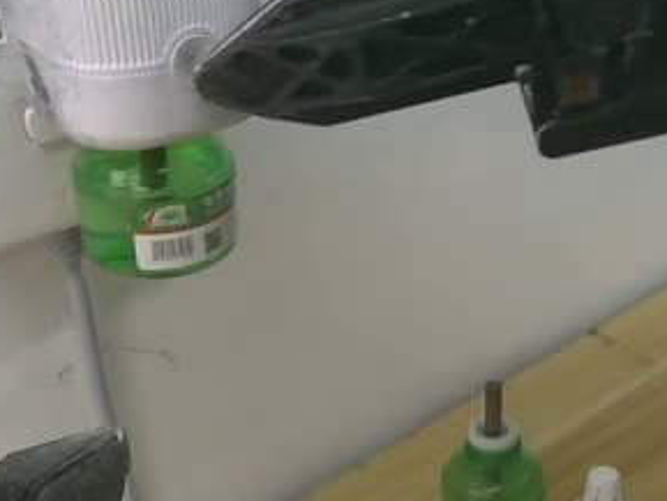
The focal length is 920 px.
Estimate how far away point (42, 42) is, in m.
0.20
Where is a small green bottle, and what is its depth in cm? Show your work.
Pixel: (158, 206)
Edges: (82, 217), (234, 203)
Size in pixels = √((234 − 82)² + (217 − 203)²) = 153 px
Actual size ≈ 3.9 cm
Depth = focal length × actual size / size in pixels = 920 × 3.9 / 153 = 23.5 cm
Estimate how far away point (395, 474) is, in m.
0.43
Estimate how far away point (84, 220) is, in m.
0.24
